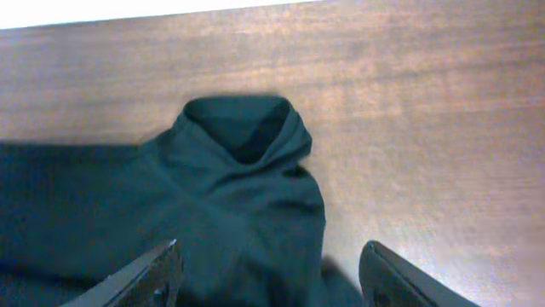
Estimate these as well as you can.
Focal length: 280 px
sideways offset the clothes at (x=247, y=170) vs gripper
[millimetres]
Left 24 millimetres
Report the distance the clothes at (x=247, y=170) lies ahead of the fingertips along the gripper's heading. [millimetres]
172 millimetres
